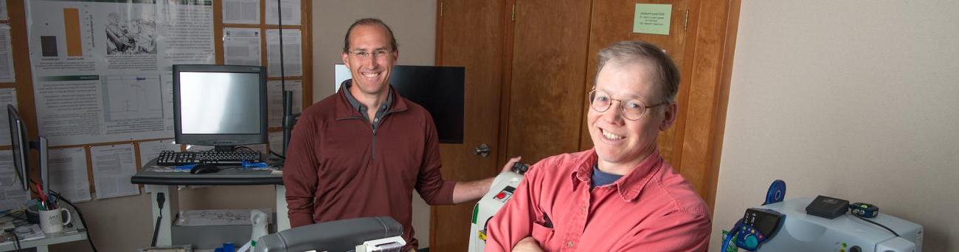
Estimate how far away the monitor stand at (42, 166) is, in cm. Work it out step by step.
Edges: (39, 136), (42, 196)
Actual size ≈ 25.0 cm
Size in pixels = sqrt((42 - 39)^2 + (196 - 136)^2) = 60 px
Focal length ≈ 630 px
Depth = focal length * actual size / size in pixels = 630 * 25.0 / 60 = 262.5 cm
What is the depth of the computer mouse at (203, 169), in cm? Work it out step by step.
Edges: (189, 171), (220, 169)
Actual size ≈ 13.4 cm
Size in pixels = sqrt((220 - 189)^2 + (171 - 169)^2) = 31 px
Depth = focal length * actual size / size in pixels = 630 * 13.4 / 31 = 272.3 cm
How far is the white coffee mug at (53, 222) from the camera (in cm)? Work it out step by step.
Edges: (39, 219), (72, 219)
Actual size ≈ 13.2 cm
Size in pixels = 72 - 39 = 33 px
Depth = focal length * actual size / size in pixels = 630 * 13.2 / 33 = 252.0 cm
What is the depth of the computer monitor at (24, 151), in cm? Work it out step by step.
Edges: (13, 105), (24, 190)
Actual size ≈ 35.3 cm
Size in pixels = sqrt((24 - 13)^2 + (190 - 105)^2) = 86 px
Depth = focal length * actual size / size in pixels = 630 * 35.3 / 86 = 258.6 cm
